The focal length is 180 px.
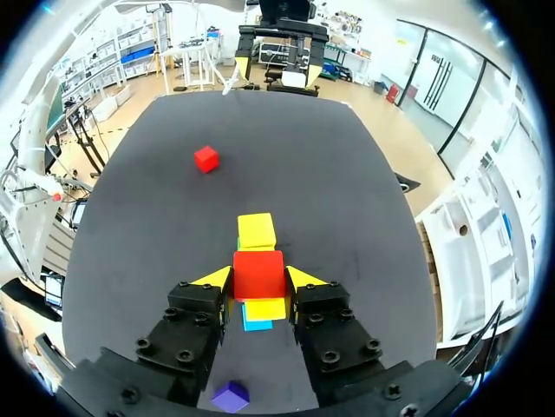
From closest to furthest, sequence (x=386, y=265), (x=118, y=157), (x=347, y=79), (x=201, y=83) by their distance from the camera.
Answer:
(x=386, y=265)
(x=118, y=157)
(x=201, y=83)
(x=347, y=79)

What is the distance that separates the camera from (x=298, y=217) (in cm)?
27.2

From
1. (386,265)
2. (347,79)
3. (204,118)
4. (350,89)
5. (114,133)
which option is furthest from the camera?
(347,79)

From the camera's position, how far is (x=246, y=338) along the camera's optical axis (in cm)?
17.2

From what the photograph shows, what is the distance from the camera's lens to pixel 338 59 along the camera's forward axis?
9.522ft

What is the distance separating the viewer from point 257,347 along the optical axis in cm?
16.6

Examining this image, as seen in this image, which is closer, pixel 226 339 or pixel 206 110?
pixel 226 339

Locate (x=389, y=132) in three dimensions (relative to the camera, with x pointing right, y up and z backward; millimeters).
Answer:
(1817, 1021, -2091)

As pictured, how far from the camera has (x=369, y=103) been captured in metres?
2.603

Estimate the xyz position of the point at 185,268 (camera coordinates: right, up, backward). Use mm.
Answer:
(-105, -87, -212)

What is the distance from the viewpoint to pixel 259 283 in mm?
109

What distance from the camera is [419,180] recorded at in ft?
5.233

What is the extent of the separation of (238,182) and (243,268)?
20.0 cm

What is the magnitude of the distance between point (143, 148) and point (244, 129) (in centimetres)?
23.3

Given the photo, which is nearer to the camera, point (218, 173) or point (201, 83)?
point (218, 173)

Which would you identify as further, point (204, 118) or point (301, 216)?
point (204, 118)

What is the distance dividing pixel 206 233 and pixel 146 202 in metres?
0.125

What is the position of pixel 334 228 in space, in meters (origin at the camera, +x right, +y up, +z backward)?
(0.105, -0.041, -0.266)

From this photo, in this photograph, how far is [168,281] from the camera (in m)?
0.199

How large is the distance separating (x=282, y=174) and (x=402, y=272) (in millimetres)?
278

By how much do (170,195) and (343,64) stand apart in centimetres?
473.0

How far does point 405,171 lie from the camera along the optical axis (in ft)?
5.364

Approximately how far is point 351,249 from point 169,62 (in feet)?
14.418
